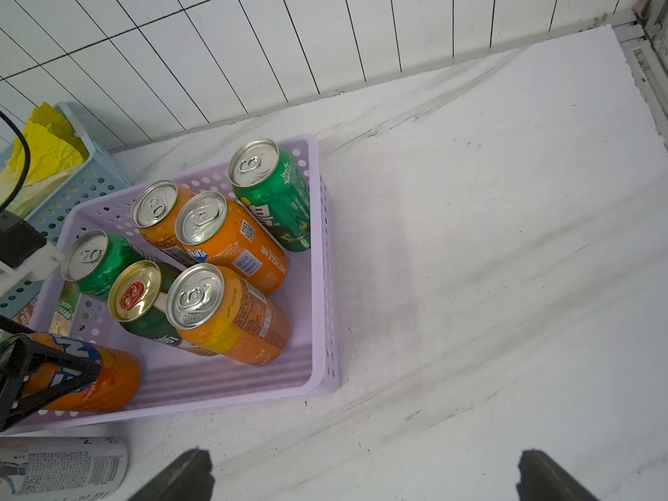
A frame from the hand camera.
Relative move from jaws to the green-and-gold can located at x=267, y=181 (mm)?
92 left, 36 up, 239 forward
In this image, is the orange can located at x=222, y=236 less than 450 mm from the tips of the fingers? (yes/no)
yes
After going 500 mm forward, am I still short of the lilac basket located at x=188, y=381? (yes/no)
no
What's the sideways correction so the jaws line up with the lilac basket (mm)?
204 left
Would you say the slim silver-white can located at x=10, y=462 is less than 170 mm from the gripper's fingertips? (yes/no)
no
